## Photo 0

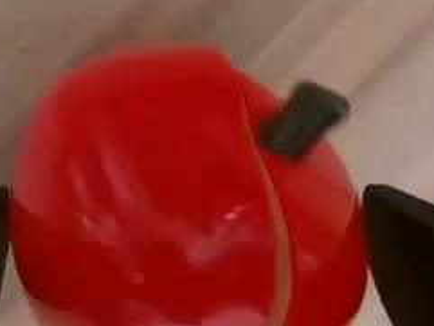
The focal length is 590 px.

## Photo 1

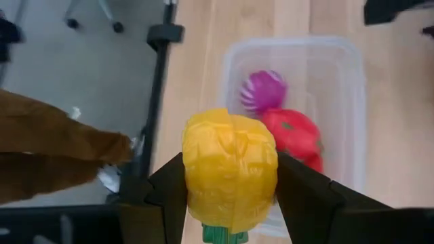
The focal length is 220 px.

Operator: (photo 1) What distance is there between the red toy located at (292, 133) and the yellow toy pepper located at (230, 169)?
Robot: The real-world distance between the red toy located at (292, 133) and the yellow toy pepper located at (230, 169) is approximately 153 millimeters.
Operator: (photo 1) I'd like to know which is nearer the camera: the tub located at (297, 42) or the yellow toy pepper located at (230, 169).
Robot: Out of the tub located at (297, 42) and the yellow toy pepper located at (230, 169), closest to the camera is the yellow toy pepper.
